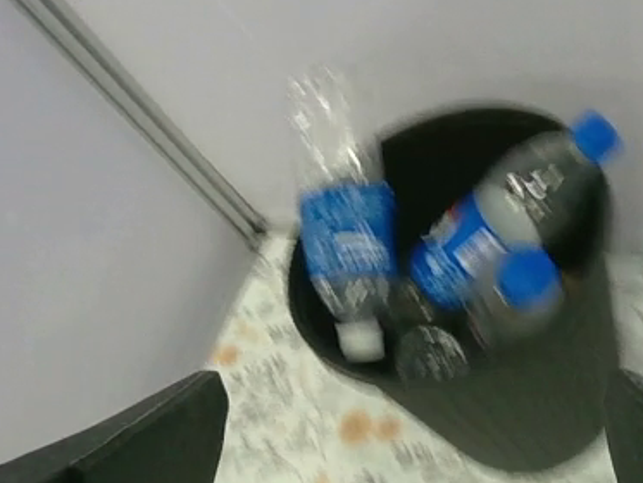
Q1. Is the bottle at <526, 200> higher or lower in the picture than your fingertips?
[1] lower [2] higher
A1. [2] higher

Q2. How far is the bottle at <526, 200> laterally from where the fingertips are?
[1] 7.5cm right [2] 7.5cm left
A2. [1] 7.5cm right

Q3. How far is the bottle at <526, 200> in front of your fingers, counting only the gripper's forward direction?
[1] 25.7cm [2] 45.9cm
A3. [1] 25.7cm

